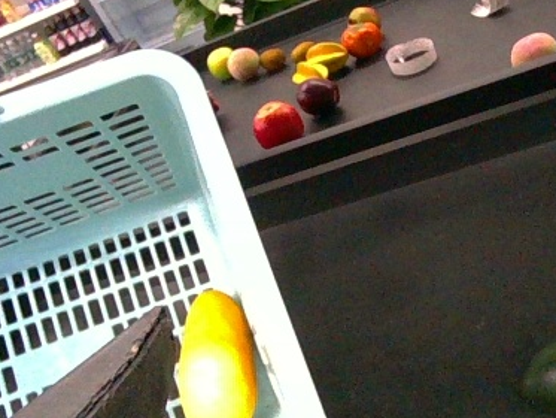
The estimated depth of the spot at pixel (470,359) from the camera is 0.61 m.
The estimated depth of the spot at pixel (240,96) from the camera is 1.41 m.
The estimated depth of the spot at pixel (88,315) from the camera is 0.54 m.
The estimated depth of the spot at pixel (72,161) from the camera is 0.44 m.
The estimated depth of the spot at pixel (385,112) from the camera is 0.93 m.
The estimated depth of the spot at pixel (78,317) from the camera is 0.55 m.
